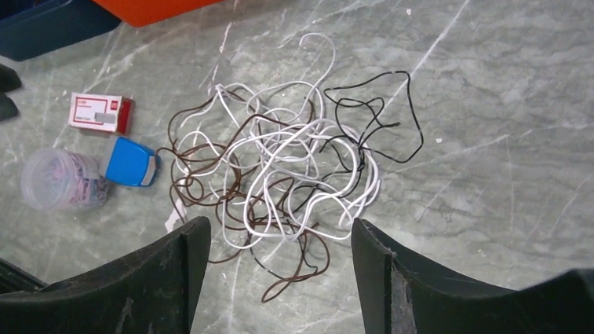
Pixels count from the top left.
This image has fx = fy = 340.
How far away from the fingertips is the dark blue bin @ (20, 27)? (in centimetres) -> 39.0 centimetres
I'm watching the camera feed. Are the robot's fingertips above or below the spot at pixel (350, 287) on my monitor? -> Above
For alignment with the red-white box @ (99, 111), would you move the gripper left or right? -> Left
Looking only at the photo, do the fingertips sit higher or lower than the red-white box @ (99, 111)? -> Lower
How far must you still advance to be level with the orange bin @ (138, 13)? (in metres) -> 0.269 metres
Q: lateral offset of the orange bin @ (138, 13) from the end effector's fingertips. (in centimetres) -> Left by 15.2 centimetres
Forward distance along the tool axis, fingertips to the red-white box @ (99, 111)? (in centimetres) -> 20.1 centimetres
